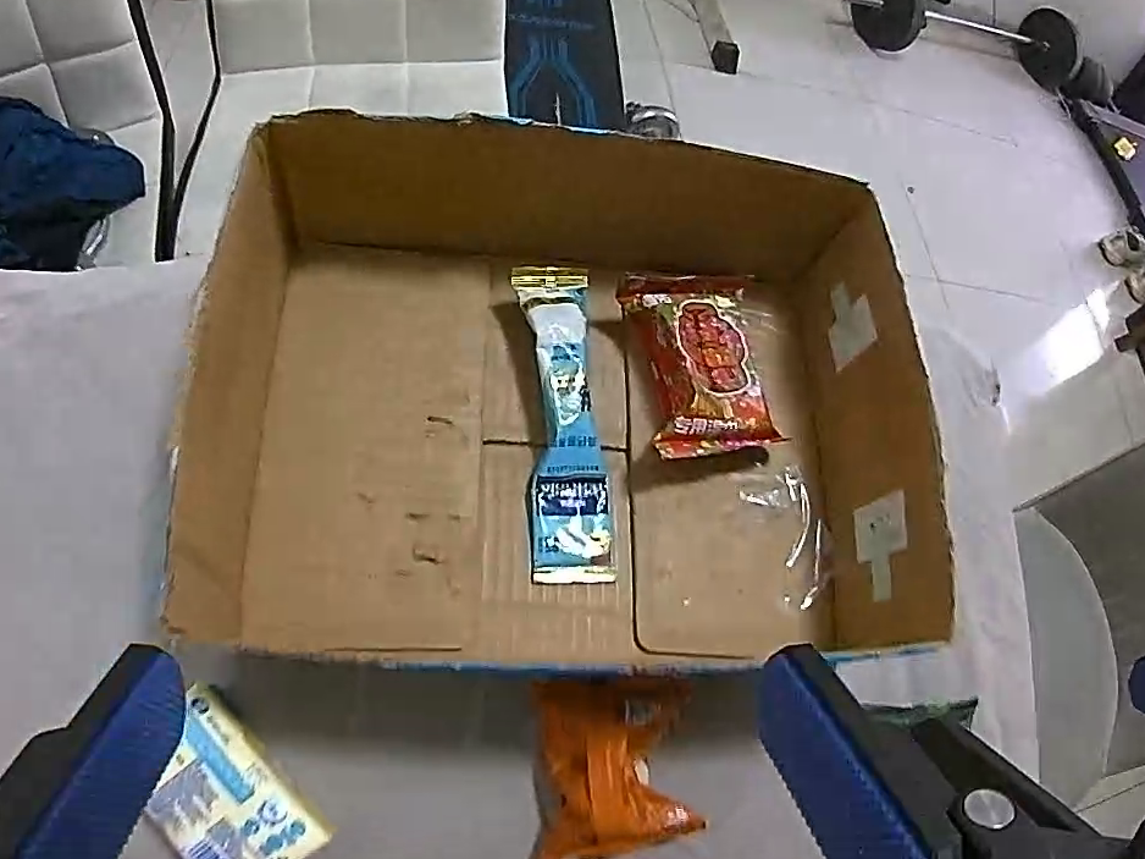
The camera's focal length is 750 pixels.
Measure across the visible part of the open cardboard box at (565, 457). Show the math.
True size ≈ 26.3 cm
Opposite edges: (556, 664), (581, 132)
Apparent size = √((581 - 556)² + (664 - 132)²) = 533 px
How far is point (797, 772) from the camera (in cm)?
9.1
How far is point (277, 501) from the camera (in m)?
0.374
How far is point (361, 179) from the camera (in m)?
0.376
